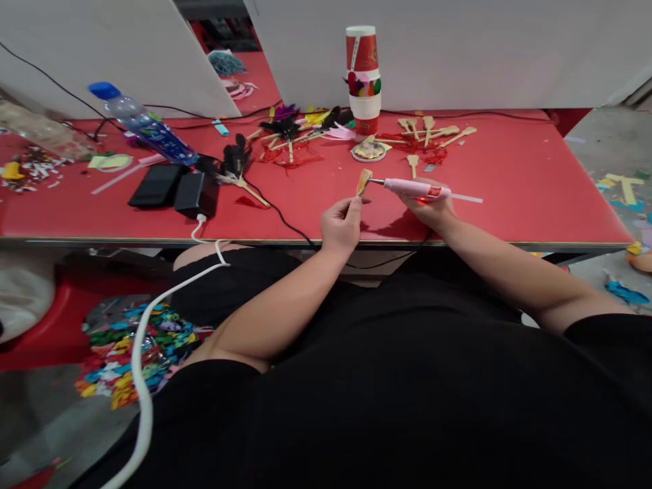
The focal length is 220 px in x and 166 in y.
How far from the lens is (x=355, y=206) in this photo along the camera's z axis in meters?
0.363

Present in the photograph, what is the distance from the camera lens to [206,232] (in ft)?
1.725

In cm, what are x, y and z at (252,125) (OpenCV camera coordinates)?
(-20.3, -45.7, 69.3)

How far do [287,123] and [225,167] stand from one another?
25.6 centimetres

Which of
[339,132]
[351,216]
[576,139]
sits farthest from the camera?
[576,139]

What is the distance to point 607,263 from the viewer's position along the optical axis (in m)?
0.920

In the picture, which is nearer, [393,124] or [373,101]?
[373,101]

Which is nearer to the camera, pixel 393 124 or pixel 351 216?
pixel 351 216

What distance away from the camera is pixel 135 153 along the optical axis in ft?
2.438

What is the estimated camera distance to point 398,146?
548 millimetres

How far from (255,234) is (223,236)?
67 millimetres

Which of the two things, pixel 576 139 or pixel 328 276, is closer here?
pixel 328 276

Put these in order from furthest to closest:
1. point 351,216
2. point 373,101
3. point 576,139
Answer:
point 576,139 → point 373,101 → point 351,216

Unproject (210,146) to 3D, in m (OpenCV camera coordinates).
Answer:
(-0.310, -0.363, 0.689)

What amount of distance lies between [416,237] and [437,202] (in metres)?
0.104

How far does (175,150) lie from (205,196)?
0.692ft

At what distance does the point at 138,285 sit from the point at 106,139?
0.810 m

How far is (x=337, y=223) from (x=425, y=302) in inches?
8.11

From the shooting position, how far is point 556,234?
1.296ft

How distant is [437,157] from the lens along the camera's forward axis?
1.657 ft

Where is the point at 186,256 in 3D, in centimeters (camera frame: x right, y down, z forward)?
(-23.1, 2.8, 43.4)

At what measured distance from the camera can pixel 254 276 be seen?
416mm

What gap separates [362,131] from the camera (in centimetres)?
57.5
